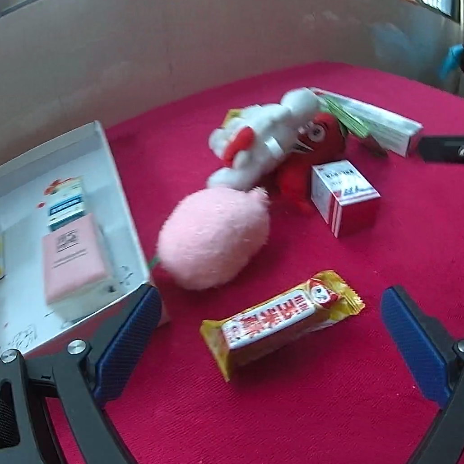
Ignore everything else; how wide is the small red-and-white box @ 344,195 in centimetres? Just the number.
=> 4.4
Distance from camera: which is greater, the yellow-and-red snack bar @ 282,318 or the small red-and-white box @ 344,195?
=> small red-and-white box
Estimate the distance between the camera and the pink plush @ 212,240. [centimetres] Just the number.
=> 14.7
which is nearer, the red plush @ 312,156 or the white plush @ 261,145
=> white plush
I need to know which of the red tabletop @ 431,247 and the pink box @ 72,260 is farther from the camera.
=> red tabletop
